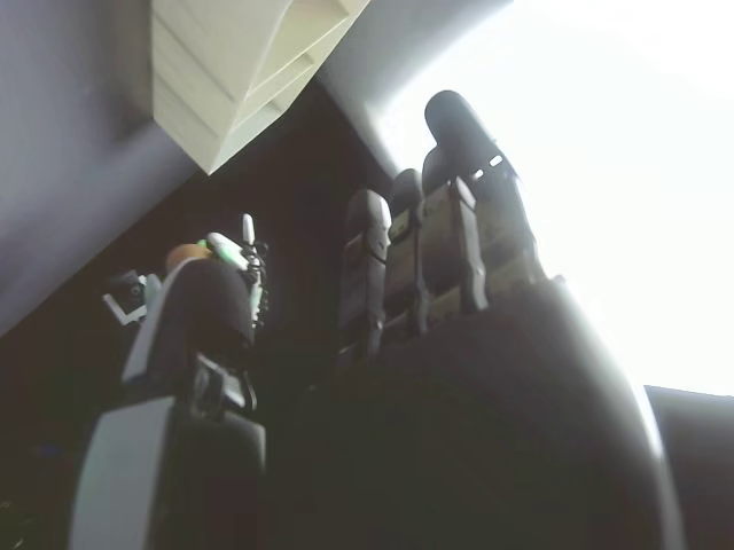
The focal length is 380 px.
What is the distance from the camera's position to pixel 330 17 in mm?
309
